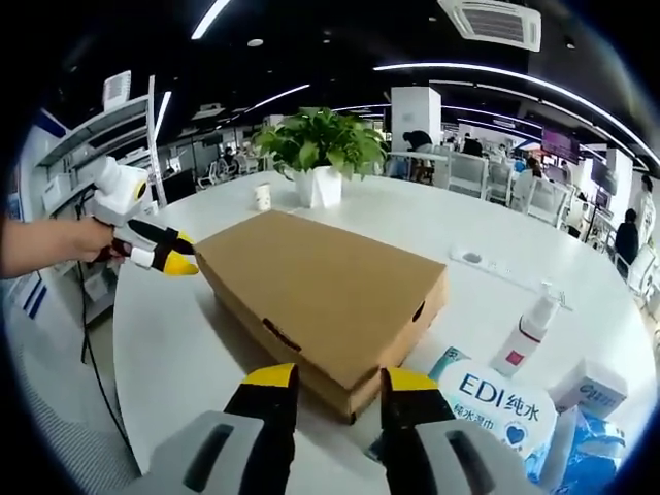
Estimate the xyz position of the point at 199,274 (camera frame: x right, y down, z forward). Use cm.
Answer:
(-27.6, 1.4, 36.4)

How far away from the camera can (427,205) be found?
0.65 meters

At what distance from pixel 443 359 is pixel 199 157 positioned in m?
6.96

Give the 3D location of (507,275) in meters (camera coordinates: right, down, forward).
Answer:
(0.313, 0.016, 0.320)

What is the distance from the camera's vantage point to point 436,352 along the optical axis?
0.22m

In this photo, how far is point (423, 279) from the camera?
16.5cm

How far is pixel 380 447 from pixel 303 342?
118mm

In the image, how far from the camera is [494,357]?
0.638ft

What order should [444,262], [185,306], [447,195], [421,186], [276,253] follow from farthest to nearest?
[421,186], [447,195], [444,262], [185,306], [276,253]

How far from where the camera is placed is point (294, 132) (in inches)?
19.78

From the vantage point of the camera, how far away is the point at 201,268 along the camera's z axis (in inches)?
10.29

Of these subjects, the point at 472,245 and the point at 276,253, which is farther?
the point at 472,245

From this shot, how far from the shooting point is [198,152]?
4.67m

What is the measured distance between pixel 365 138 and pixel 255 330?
560 millimetres

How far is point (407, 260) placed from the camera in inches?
7.35

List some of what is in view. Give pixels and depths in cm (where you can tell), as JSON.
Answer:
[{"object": "small white carton", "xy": [590, 387]}, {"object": "white spray bottle", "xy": [526, 332]}, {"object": "wipes pack", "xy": [500, 402], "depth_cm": 9.7}, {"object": "plant", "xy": [320, 139], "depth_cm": 50.7}, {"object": "cup", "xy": [263, 198], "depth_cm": 64.6}]

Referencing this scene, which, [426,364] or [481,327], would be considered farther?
[481,327]

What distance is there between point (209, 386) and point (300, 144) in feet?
1.87
